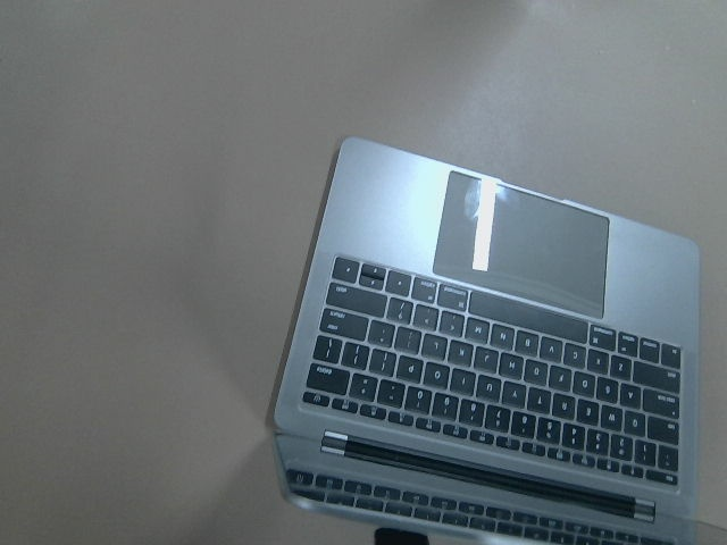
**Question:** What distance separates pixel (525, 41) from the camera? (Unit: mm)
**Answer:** 463 mm

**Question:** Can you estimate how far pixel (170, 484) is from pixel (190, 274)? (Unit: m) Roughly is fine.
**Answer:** 0.13 m

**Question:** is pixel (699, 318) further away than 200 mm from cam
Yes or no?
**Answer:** yes

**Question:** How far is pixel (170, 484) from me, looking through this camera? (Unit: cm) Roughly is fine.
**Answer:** 32 cm

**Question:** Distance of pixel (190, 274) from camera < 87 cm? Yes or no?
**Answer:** yes

